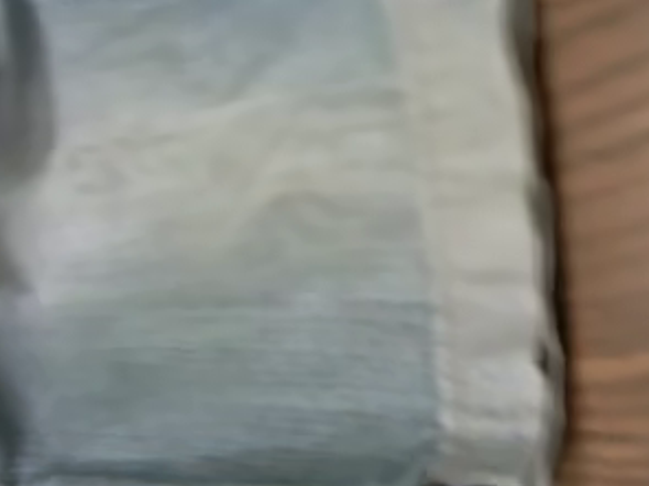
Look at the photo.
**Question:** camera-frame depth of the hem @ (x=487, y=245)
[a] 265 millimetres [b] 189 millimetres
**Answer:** [b] 189 millimetres

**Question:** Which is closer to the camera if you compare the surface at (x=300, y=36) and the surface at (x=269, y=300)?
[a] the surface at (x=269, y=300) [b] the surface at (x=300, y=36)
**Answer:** [b] the surface at (x=300, y=36)

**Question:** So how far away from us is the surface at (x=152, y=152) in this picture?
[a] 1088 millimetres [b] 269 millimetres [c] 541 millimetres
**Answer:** [b] 269 millimetres

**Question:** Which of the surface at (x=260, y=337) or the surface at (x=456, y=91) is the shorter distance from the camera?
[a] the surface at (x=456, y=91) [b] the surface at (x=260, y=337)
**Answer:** [a] the surface at (x=456, y=91)

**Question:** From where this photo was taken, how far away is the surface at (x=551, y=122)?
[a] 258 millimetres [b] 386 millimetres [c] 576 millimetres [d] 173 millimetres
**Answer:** [d] 173 millimetres

